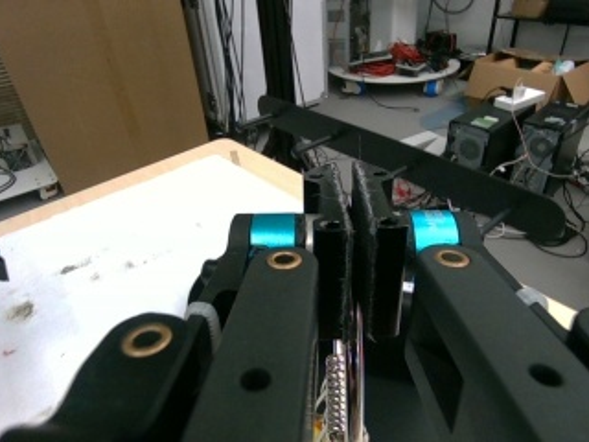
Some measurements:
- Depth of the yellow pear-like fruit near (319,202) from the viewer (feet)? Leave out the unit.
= not in the image
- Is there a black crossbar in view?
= yep
